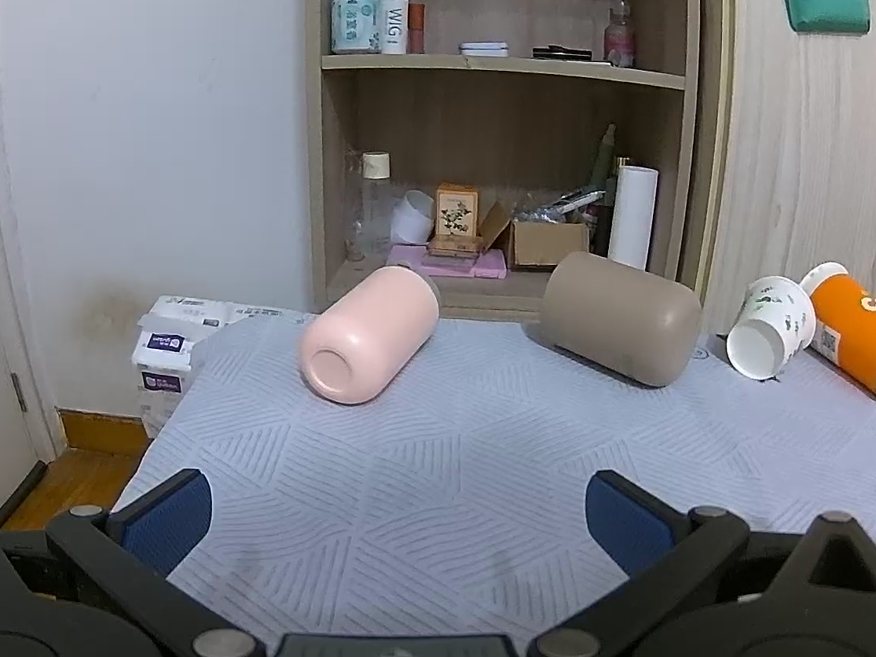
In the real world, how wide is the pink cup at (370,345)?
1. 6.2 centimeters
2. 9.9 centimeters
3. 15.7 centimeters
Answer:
1
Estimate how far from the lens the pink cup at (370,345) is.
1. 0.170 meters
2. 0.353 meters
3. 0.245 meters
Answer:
2
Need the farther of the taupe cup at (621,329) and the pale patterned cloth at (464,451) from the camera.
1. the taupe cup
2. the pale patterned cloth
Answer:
1
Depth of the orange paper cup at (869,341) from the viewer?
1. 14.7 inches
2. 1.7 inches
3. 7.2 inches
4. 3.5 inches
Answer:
1
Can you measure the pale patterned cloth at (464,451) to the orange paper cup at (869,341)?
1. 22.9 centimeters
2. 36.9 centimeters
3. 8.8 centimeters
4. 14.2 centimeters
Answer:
2
